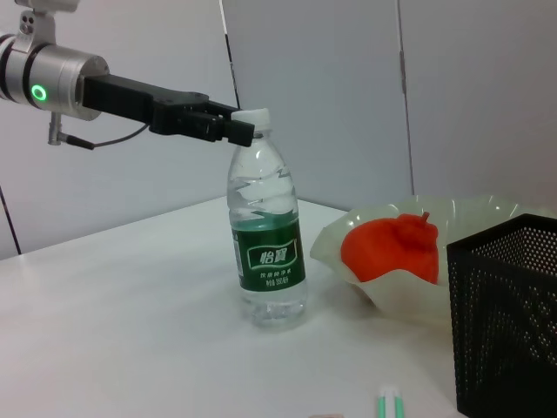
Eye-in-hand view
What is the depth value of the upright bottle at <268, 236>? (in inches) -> Around 17.1 inches.
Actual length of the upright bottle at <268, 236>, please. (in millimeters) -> Around 181 millimeters.
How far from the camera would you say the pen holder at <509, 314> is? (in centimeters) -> Around 27.3 centimeters.
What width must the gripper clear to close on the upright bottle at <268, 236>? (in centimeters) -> Around 6.0 centimeters.
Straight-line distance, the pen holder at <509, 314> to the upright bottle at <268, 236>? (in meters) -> Around 0.208 meters.
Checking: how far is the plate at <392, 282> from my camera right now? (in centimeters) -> Around 40.2 centimeters.
